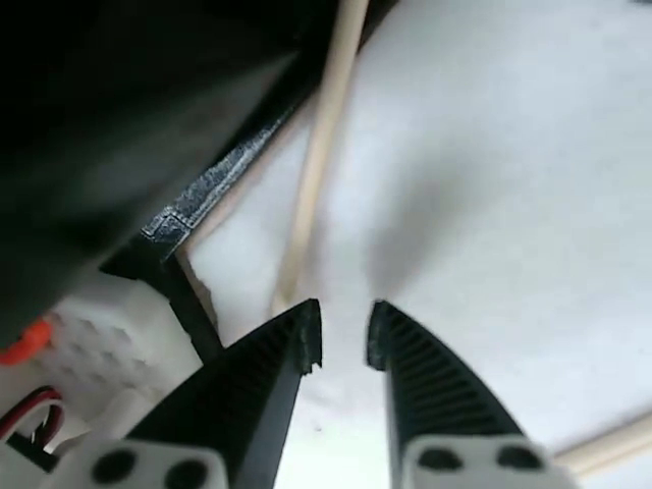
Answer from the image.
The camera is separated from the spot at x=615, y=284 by 12.1 cm.
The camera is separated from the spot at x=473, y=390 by 9.3 cm.
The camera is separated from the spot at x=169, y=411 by 9.0 cm.
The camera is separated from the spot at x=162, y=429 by 8.5 cm.
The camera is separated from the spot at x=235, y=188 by 12.4 cm.
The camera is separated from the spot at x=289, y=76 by 11.1 cm.
